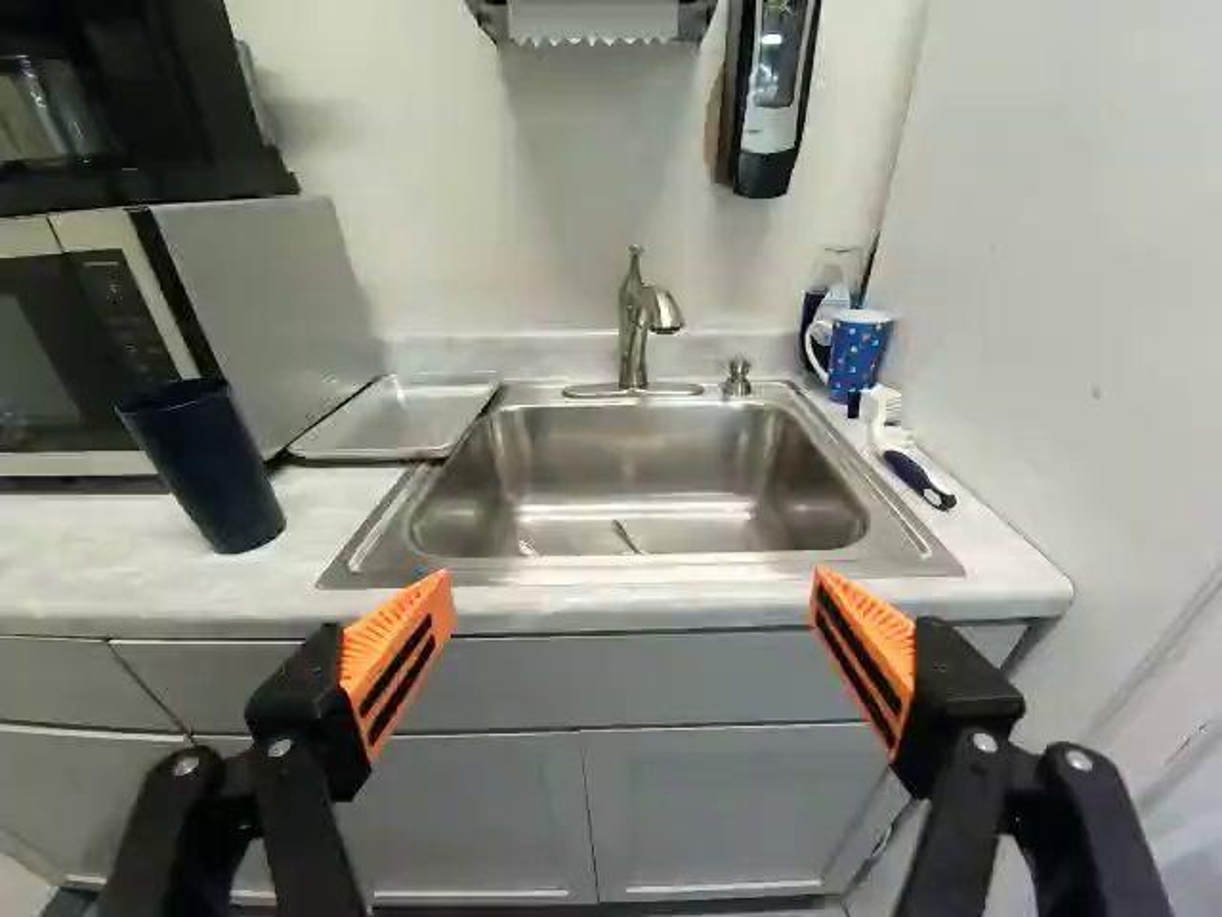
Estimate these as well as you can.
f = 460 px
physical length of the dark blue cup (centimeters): 18
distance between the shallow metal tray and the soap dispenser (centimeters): 75
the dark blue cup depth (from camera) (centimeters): 43
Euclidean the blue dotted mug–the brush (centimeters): 24
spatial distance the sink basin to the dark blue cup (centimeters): 60
